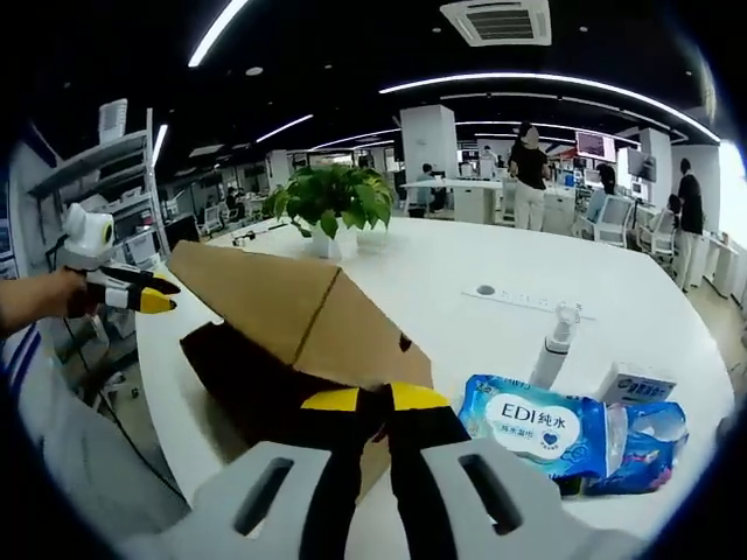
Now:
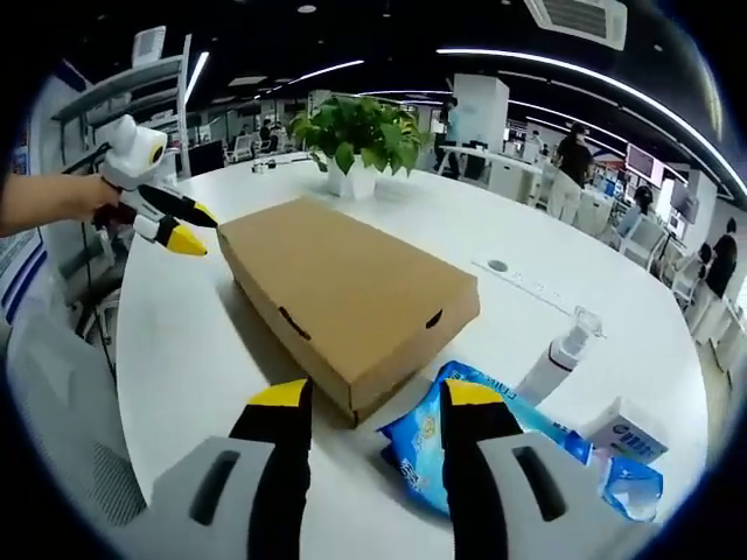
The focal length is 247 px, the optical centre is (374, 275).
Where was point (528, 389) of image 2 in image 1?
[539, 378]
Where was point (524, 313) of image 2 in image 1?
[518, 323]
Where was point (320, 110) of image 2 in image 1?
[297, 181]
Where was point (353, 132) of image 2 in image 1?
[330, 197]
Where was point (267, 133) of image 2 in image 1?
[233, 201]
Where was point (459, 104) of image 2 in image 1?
[409, 138]
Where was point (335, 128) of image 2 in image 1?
[315, 197]
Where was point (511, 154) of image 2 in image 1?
[469, 175]
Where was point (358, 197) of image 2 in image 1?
[345, 256]
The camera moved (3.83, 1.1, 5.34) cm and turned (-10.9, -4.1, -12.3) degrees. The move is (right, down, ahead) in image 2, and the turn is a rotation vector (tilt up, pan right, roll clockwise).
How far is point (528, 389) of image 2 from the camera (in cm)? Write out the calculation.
In image 1: (539, 378)
Lens distortion: too large to triangulate
Depth ≈ 17.1 cm
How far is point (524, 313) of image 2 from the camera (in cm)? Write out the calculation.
In image 1: (518, 323)
Lens distortion: too large to triangulate
Depth ≈ 30.8 cm
